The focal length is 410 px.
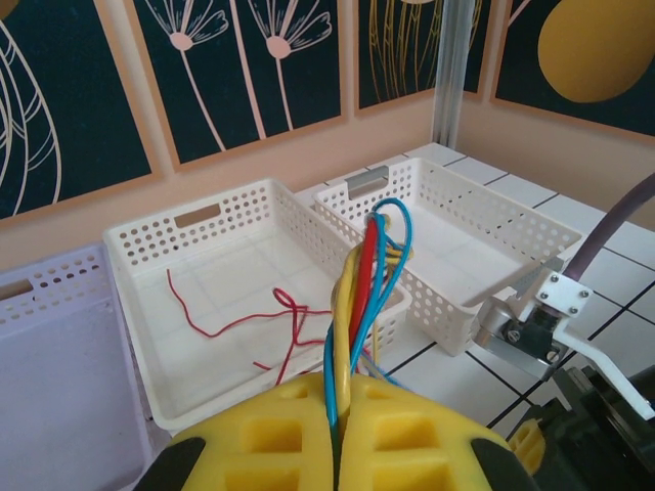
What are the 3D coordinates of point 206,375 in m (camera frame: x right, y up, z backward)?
(-0.128, -0.138, -0.434)

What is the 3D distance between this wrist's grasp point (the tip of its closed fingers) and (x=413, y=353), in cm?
37.4

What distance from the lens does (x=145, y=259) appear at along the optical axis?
57.3cm

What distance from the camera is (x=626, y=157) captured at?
64.8 centimetres

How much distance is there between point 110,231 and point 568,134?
0.758m

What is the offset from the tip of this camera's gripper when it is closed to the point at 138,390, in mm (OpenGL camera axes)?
(-157, -85, -241)

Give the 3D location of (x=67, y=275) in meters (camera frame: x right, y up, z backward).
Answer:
(-0.323, -0.035, -0.501)

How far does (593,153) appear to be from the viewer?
0.688 meters

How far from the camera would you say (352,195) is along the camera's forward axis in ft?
2.009

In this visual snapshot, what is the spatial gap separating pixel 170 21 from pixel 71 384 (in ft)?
1.491

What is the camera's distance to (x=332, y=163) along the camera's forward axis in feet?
2.580

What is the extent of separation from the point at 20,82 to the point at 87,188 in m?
0.144

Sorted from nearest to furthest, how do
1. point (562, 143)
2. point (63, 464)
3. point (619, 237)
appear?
point (63, 464)
point (619, 237)
point (562, 143)

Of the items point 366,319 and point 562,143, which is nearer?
point 366,319

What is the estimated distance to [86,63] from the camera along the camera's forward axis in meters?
0.488

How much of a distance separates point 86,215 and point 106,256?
0.392 ft

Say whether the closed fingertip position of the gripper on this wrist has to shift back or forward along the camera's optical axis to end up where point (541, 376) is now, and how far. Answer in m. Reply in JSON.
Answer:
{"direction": "forward", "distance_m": 0.103}

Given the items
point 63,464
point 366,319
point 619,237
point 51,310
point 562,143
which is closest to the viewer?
point 366,319

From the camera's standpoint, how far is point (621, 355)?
0.429m

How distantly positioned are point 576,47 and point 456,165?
26.6 centimetres

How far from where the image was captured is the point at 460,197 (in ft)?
2.005

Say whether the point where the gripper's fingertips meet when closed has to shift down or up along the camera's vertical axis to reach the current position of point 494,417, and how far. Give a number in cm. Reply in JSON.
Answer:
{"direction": "down", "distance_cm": 12.7}

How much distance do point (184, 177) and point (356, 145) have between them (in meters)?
0.345

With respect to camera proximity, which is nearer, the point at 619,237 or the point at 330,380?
the point at 330,380

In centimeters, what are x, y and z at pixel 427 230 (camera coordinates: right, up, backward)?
(15.7, 2.7, -62.6)

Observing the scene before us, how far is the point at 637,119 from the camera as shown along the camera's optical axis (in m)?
0.619
